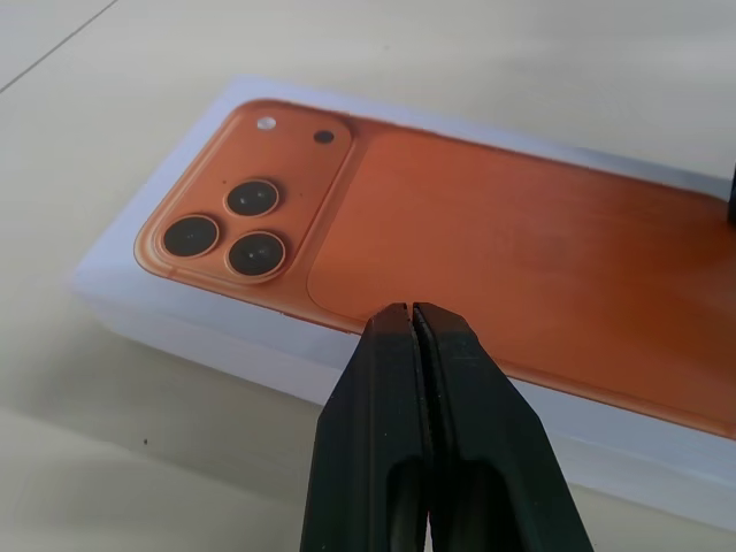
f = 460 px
From the viewpoint of this photo, the white box at x=128, y=283 is 11.0 cm away.
From the viewpoint of this photo, the spot at pixel x=174, y=305 is 10.7 cm away.
The spot at pixel x=349, y=313 sits 10.5 cm from the camera.
The z-distance from the camera to the spot at pixel x=496, y=271 is 11.3 cm.
The spot at pixel x=66, y=401 is at a depth of 12.4 cm.
In camera coordinates, the spot at pixel x=690, y=416 has a depth of 9.0 cm.
